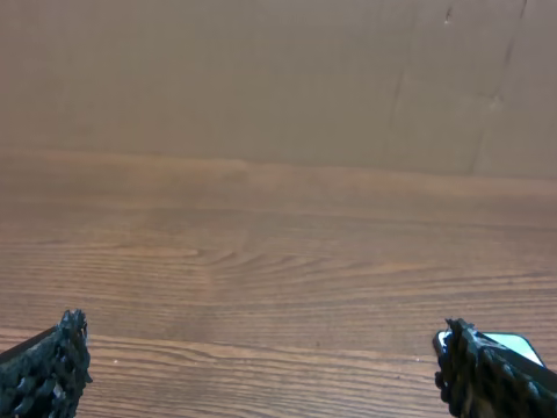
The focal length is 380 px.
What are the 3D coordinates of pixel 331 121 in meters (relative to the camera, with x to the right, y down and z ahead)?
(0.082, -0.138, 0.594)

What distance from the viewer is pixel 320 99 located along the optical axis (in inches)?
22.79

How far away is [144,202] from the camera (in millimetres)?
488

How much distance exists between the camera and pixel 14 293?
33.4 cm

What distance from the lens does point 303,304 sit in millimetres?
343

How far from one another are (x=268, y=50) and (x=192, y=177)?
0.216 m

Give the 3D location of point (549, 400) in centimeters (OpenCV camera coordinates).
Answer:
(4.5, 3.2, 6.3)

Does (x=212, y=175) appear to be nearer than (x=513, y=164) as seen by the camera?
Yes

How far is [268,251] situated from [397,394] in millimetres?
192

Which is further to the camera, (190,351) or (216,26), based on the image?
(216,26)

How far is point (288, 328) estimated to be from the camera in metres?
0.317

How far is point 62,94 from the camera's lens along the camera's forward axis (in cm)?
58.3

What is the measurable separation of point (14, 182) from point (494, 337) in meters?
0.600

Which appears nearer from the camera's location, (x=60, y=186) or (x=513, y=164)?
(x=60, y=186)

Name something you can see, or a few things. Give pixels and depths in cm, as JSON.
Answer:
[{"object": "brown cardboard wall", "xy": [269, 80], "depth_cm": 56.7}]

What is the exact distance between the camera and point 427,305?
0.351 m

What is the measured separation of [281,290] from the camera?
35.7 cm

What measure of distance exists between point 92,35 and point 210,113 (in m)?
0.201
